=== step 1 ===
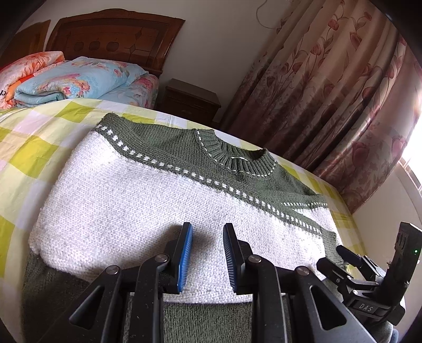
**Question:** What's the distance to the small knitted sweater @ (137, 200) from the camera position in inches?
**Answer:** 4.6 inches from the camera.

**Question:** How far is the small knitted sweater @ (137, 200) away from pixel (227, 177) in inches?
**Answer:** The distance is about 4.2 inches.

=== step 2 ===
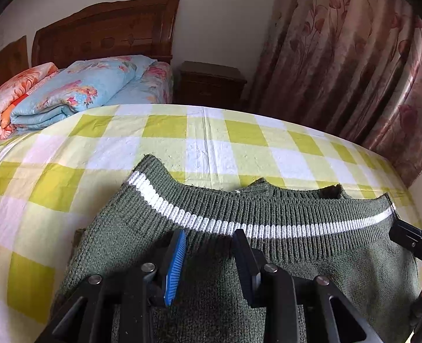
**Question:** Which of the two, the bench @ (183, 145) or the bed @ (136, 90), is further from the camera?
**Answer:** The bed is the more distant one.

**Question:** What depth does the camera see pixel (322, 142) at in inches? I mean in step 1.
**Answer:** 18.5 inches.

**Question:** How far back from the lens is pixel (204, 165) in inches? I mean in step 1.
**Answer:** Maybe 8.0 inches.

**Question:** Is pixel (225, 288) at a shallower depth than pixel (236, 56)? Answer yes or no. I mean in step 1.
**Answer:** Yes.

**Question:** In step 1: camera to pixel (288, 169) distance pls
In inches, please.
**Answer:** Roughly 13.8 inches from the viewpoint.

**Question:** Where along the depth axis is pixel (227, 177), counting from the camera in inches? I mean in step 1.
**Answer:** It's about 7.4 inches away.

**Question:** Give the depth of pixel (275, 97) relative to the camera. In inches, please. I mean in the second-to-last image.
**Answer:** It's roughly 32.6 inches from the lens.

